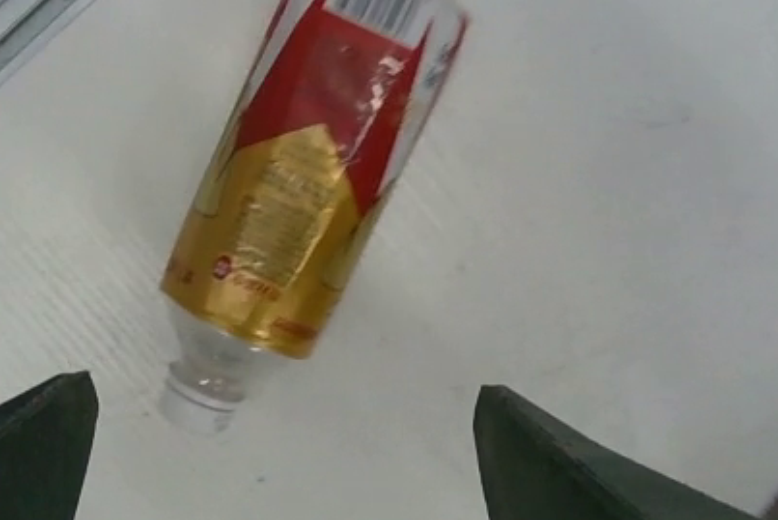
Input: Tearing strips off a print of this image starting at its top, which of the white cap at <188, 408> or the bottle at <360, 45> is torn away first?
Output: The bottle.
Input: Which way in the image should the white cap at <188, 408> be dragged so it ends up nearer the bottle at <360, 45>, right or left?
Output: Right.
Input: Would the white cap at <188, 408> be in the half of this photo touching the neighbouring image if the neighbour went on the right?
Output: No.
